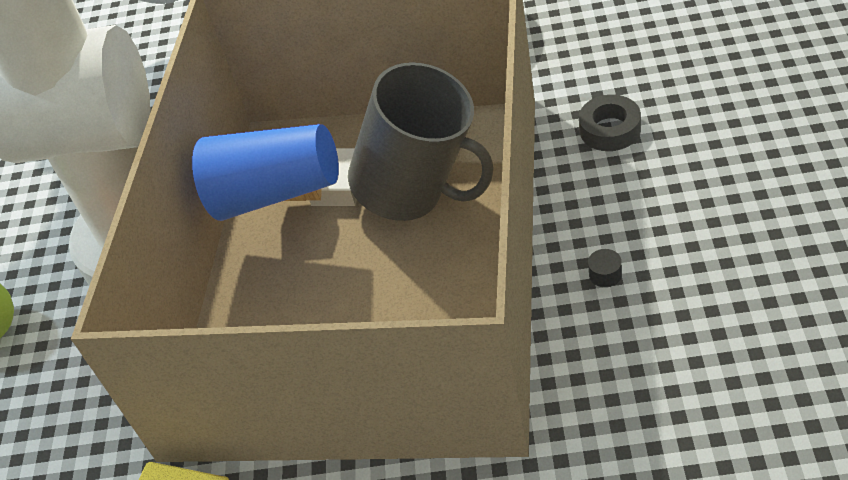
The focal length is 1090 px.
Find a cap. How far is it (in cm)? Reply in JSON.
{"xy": [605, 267], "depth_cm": 90.6}
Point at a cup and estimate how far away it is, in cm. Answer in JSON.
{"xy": [262, 168], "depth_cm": 90.8}
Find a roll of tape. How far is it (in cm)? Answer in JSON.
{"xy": [610, 134], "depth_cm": 100.5}
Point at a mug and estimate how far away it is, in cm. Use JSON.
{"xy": [404, 160], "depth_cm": 91.7}
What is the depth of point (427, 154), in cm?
91.0
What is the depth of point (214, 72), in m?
1.032
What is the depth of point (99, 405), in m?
0.922
